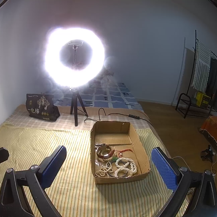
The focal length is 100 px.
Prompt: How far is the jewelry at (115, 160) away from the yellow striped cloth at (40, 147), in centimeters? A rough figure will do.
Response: roughly 31 cm

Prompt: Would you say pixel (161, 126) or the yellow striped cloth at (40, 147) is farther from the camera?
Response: Pixel (161, 126) sits farther back.

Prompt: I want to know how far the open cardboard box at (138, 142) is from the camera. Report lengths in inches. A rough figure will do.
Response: That's 14 in.

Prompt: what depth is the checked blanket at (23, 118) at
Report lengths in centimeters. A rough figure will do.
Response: It's roughly 49 cm from the lens.

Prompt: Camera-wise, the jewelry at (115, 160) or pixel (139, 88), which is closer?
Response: Pretty sure it's the jewelry at (115, 160).

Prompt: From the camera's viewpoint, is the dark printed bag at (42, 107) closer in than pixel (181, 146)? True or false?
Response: true

